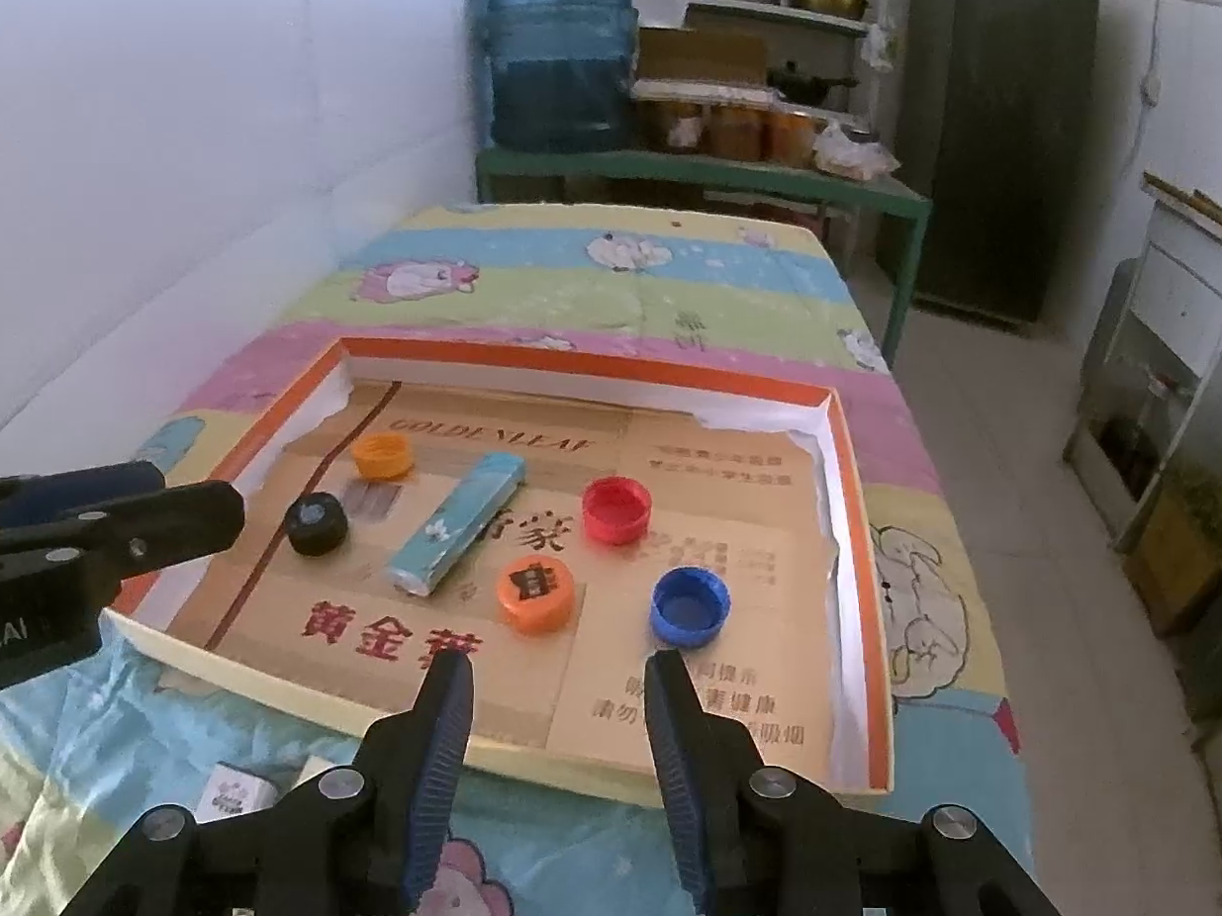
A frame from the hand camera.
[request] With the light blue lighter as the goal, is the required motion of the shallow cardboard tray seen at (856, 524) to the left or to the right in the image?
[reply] left
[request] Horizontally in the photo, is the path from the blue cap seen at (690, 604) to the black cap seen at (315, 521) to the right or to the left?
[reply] left
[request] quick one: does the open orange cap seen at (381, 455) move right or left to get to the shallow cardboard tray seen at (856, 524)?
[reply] right
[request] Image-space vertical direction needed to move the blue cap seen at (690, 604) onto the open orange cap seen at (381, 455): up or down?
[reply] up
